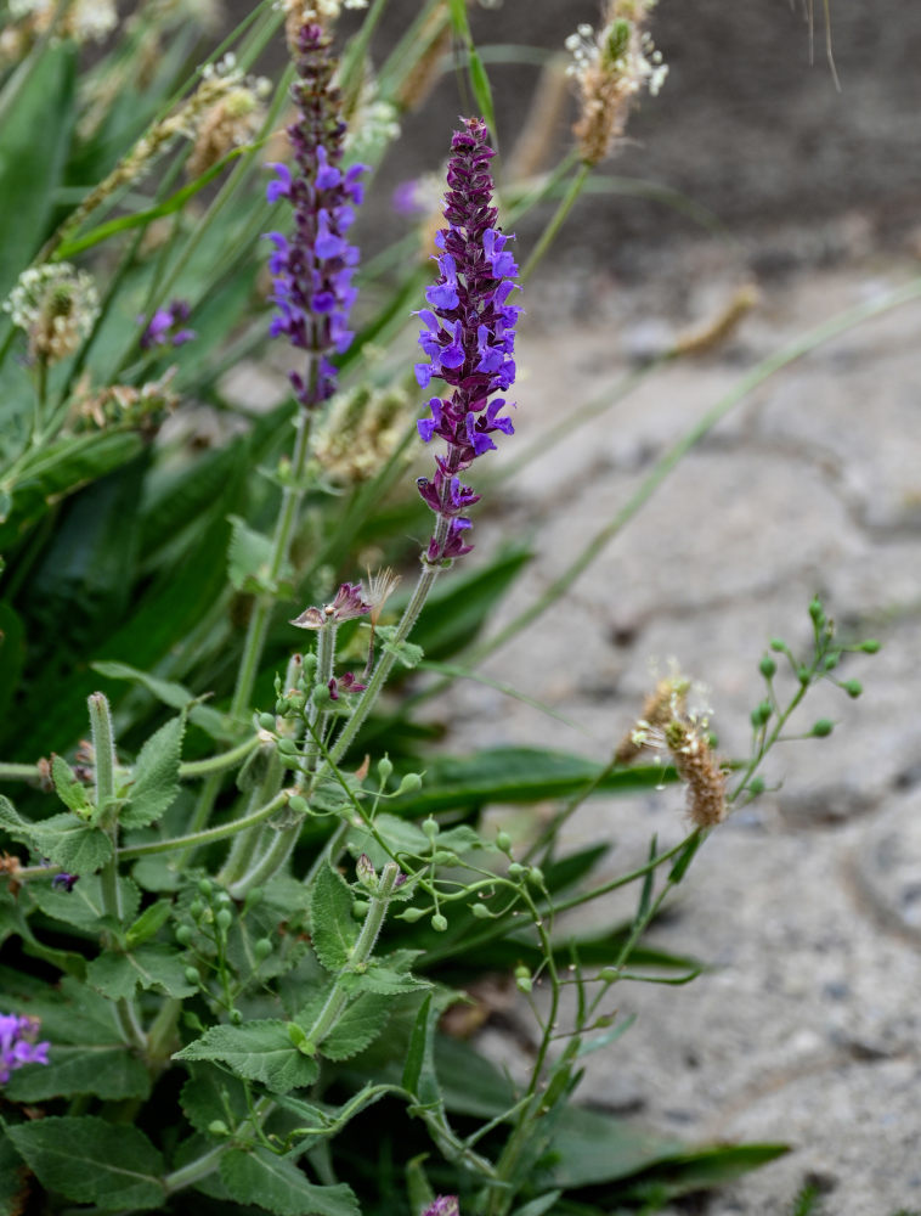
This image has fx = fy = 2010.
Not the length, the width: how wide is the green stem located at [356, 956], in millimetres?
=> 4
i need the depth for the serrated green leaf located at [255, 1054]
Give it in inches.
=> 18.4
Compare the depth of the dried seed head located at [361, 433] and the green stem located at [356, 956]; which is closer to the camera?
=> green stem
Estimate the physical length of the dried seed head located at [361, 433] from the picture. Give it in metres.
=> 0.035
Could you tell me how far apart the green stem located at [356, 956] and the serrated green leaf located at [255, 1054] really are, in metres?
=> 0.034
